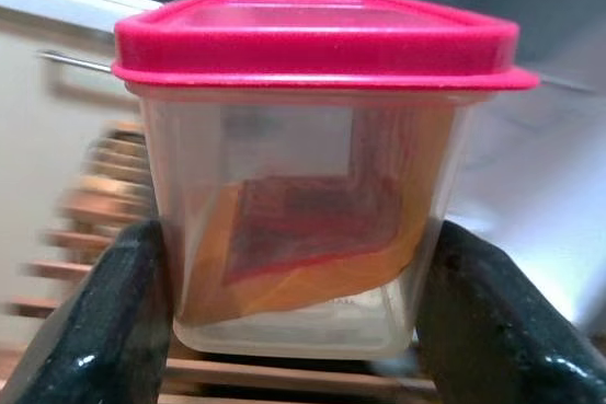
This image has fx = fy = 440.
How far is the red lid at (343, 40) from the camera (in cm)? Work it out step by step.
Real size ≈ 5.7 cm
Edge pixels: (118, 38), (515, 43)
Size in pixels = √((515 − 118)² + (43 − 38)²) = 397 px
Depth = focal length × real size ÷ size in pixels = 440 × 5.7 ÷ 397 = 6.3 cm
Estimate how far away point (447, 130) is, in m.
0.07
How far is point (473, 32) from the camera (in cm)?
6.1
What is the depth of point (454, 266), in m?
0.08
